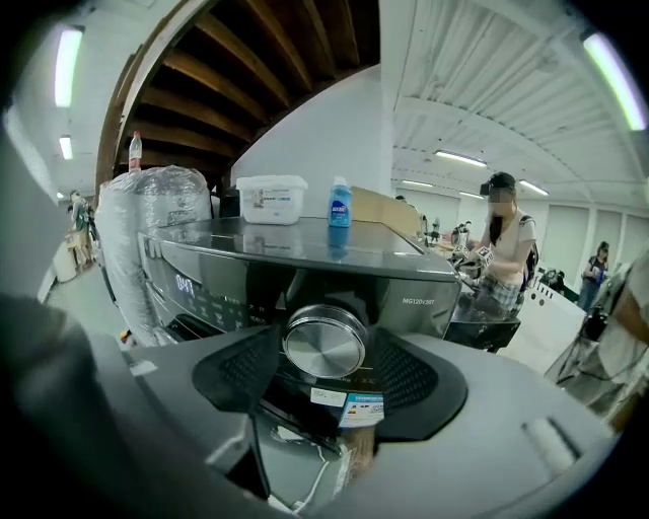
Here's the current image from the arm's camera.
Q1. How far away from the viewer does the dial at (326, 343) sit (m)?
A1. 0.099 meters

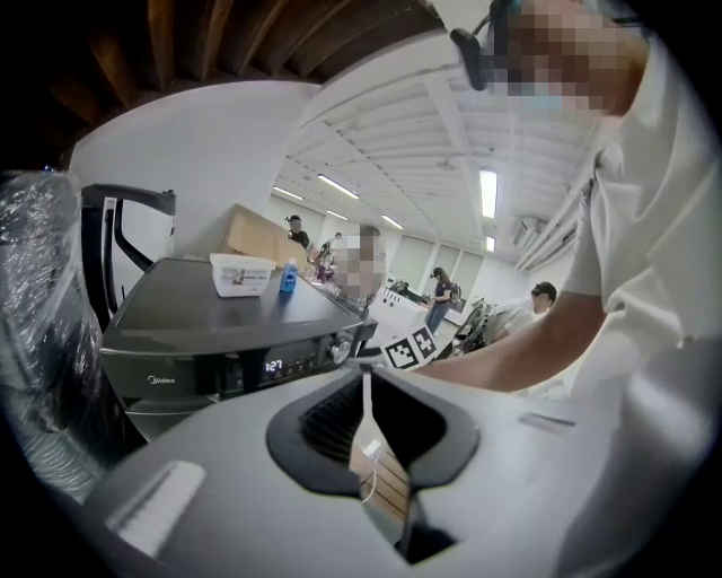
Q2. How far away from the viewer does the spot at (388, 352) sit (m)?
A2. 0.299 meters

